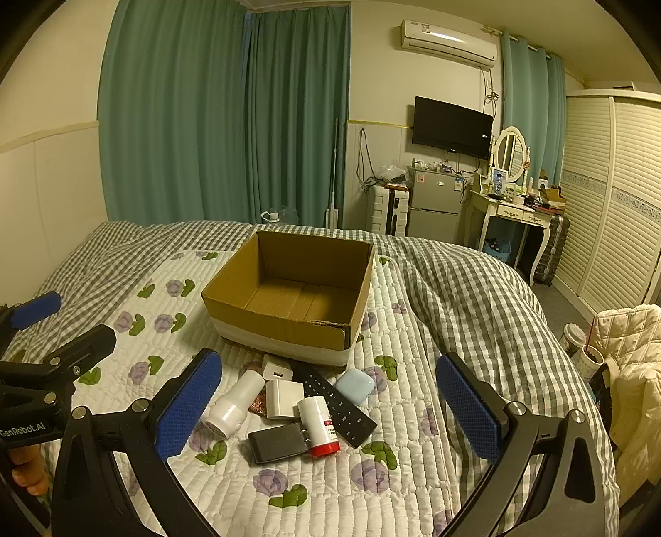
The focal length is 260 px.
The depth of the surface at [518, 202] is 65.8 inches.
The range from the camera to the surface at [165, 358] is 12.9 inches.
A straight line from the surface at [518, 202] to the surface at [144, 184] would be 103.0 inches long.
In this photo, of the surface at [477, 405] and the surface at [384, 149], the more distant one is the surface at [384, 149].
